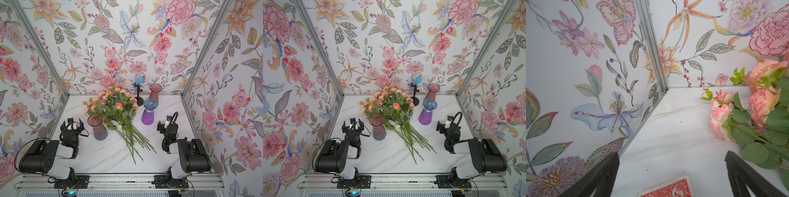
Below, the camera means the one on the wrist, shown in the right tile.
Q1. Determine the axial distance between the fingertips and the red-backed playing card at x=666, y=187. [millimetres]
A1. Around 35 mm to go.

